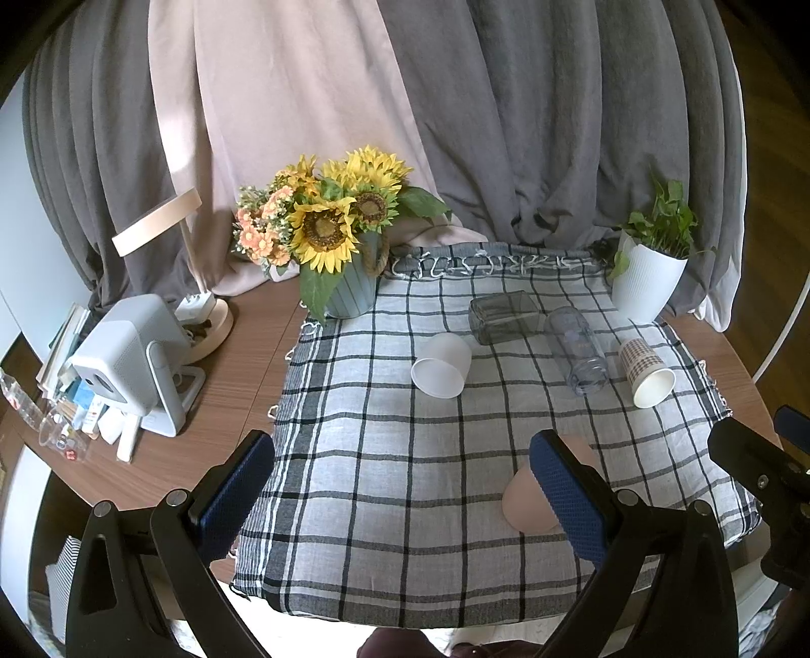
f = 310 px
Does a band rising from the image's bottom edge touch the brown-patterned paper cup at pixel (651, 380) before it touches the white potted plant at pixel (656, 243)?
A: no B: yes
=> B
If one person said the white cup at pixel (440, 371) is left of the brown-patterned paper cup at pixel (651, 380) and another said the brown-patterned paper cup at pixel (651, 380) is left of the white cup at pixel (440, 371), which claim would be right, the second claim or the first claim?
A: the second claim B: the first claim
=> B
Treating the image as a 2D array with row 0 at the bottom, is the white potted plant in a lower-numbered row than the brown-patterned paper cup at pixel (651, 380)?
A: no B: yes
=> A
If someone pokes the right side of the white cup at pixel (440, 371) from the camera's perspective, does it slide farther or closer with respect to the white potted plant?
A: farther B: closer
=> A
